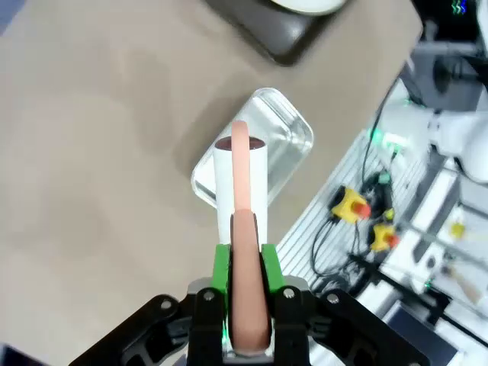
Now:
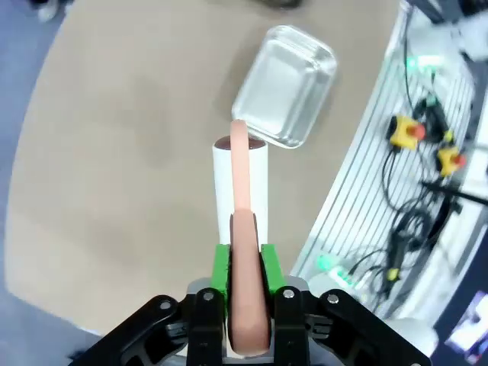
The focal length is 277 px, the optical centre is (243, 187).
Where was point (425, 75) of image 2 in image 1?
[386, 150]
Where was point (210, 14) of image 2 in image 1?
[195, 43]
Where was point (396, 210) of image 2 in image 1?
[317, 273]
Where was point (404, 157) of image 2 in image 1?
[339, 226]
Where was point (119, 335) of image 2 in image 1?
on the gripper
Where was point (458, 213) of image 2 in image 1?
[375, 284]
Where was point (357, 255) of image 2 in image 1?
hidden
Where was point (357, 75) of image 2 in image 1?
[326, 152]
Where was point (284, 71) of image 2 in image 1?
[254, 132]
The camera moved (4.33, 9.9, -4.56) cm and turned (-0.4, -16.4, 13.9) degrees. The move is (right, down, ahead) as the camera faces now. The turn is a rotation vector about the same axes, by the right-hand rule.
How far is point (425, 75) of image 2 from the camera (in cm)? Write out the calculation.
Same point in image 1: (386, 150)
Lens distortion: too large to triangulate
Depth ≈ 65.3 cm
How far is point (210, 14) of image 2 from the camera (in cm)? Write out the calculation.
Same point in image 1: (195, 43)
Lens distortion: too large to triangulate
Depth ≈ 41.0 cm
